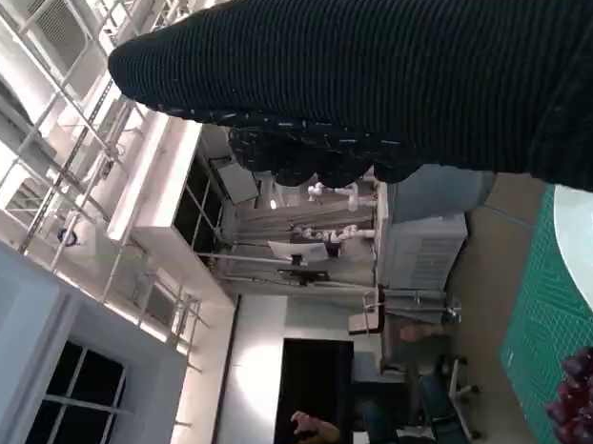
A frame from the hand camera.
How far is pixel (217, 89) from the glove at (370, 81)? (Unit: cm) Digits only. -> 3
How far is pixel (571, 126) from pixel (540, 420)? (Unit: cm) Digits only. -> 48
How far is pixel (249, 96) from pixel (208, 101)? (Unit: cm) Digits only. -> 1
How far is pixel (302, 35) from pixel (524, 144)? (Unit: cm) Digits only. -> 4
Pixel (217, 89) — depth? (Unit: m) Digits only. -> 0.07
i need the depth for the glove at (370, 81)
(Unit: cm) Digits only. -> 6
